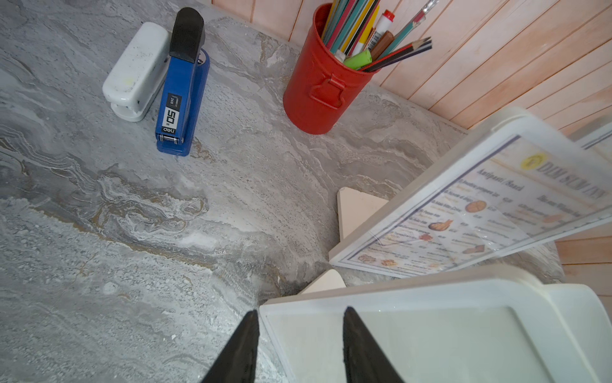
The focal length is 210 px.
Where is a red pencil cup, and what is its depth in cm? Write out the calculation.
Pixel: (324, 86)
Edges: (300, 54), (355, 97)
Span in pixels = √((355 - 300)² + (97 - 54)²) = 70 px
Real span ≈ 8.1 cm
Depth = focal length × real span / span in pixels = 210 × 8.1 / 70 = 24.3 cm
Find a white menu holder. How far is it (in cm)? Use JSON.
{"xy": [475, 325], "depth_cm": 8.8}
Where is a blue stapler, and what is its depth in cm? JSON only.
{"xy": [190, 60], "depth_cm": 22.9}
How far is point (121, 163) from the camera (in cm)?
22.3
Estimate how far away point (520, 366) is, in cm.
8.2
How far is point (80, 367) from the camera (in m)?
0.17
